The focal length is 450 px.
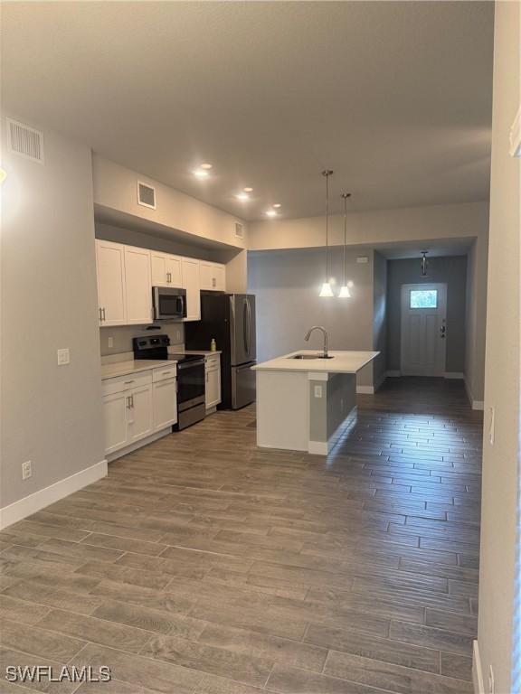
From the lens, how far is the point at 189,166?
4453 mm

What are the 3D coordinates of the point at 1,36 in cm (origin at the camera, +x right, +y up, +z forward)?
(-136, 163, 236)

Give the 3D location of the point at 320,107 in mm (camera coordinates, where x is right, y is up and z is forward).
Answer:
(430, 1712, 3223)

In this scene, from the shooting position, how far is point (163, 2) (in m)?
2.12

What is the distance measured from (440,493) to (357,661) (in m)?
1.98

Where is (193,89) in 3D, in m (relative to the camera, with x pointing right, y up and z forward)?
(-0.44, 1.67, 2.92)

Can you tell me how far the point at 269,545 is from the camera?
283 cm

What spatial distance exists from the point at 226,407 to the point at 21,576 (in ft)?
14.0

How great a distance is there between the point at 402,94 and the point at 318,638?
3258mm

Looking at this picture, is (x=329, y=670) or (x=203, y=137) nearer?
(x=329, y=670)

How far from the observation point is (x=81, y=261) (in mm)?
3855

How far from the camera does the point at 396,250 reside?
322 inches

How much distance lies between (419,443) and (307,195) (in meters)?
3.28

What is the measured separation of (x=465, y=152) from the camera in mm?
4164

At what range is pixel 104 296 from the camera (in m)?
4.46

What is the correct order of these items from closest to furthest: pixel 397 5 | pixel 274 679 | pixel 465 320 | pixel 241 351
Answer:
pixel 274 679 < pixel 397 5 < pixel 241 351 < pixel 465 320

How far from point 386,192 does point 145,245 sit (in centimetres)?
312

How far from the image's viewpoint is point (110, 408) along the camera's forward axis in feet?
14.1

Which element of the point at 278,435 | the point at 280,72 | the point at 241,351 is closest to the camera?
the point at 280,72

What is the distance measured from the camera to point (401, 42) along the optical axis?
2.46 metres

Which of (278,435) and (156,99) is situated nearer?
(156,99)

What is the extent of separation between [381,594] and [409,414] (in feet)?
14.0

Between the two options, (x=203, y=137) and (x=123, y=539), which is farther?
(x=203, y=137)
